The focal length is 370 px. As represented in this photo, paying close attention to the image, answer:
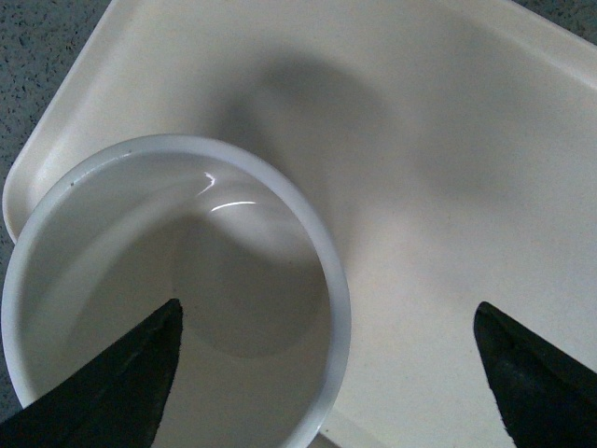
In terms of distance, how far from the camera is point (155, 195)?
135 mm

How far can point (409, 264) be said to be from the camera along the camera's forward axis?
166 millimetres

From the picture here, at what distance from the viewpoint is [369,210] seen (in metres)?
0.17

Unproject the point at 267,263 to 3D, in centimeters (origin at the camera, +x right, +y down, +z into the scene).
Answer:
(-1.5, 1.6, 17.2)

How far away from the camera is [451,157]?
16.6 cm

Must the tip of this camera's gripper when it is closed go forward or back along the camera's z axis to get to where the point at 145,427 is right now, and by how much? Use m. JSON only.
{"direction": "back", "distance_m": 0.020}

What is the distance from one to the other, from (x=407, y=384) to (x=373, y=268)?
0.05 metres

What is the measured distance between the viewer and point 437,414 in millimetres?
161

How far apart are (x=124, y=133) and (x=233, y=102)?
0.06m

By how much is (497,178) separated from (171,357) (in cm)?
15.0

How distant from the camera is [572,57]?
0.16 metres

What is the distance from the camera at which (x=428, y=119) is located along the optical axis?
0.552 ft

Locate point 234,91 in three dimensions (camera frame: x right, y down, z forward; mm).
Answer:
(-31, -66, 178)

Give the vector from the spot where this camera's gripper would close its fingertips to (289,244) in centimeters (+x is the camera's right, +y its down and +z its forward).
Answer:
(-1.2, -1.5, 7.1)

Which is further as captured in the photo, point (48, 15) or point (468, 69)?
point (48, 15)

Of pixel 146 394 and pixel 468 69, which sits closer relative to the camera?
pixel 146 394

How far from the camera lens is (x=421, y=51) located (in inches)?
6.70

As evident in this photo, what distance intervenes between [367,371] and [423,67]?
14.1 centimetres

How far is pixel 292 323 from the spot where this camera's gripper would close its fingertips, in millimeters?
72

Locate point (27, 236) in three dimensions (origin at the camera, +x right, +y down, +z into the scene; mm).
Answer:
(-70, 2, 95)

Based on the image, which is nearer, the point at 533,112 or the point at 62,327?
the point at 62,327

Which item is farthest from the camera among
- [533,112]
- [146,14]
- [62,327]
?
[146,14]

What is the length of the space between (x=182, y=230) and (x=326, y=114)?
8.6 cm

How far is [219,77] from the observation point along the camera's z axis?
0.589 feet

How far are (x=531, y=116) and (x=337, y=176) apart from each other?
0.09 metres

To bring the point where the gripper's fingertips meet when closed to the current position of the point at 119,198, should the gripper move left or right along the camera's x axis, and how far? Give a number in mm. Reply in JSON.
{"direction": "left", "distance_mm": 64}

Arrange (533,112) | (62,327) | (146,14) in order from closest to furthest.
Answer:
(62,327) < (533,112) < (146,14)
